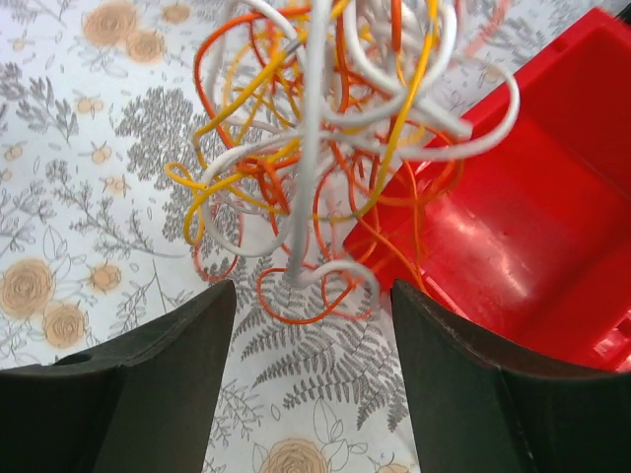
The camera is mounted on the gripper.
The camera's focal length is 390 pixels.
the spot at pixel column 37, row 76/the spot at pixel column 9, row 365 farther from lens: the spot at pixel column 37, row 76
depth reading for the spot at pixel column 225, row 278: 0.25 meters
camera range to the spot at pixel column 256, row 275: 0.25 meters
the spot at pixel column 277, row 436 depth (from camera): 0.23 meters
camera-to-spot at pixel column 280, row 321 distance: 0.24 meters
